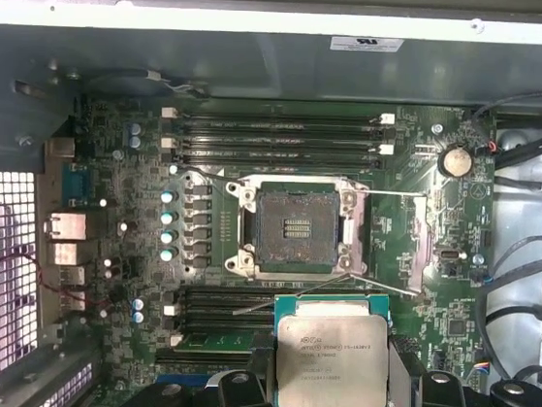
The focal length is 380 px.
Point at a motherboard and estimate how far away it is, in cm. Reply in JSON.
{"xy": [126, 245], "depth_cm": 27.8}
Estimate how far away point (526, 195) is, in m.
0.299
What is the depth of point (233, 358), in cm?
27.8
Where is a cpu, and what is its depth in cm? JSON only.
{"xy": [333, 361], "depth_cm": 14.6}
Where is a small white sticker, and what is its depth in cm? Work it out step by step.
Location: (365, 45)
Edge pixels: (331, 43), (400, 46)
Apparent size = sqrt((400 - 331)^2 + (46 - 43)^2) = 69 px
Actual size: about 3.0 cm
Depth = focal length * actual size / apparent size = 380 * 3.0 / 69 = 16.5 cm
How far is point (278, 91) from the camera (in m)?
0.254
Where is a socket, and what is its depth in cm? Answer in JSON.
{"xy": [296, 224], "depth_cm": 27.7}
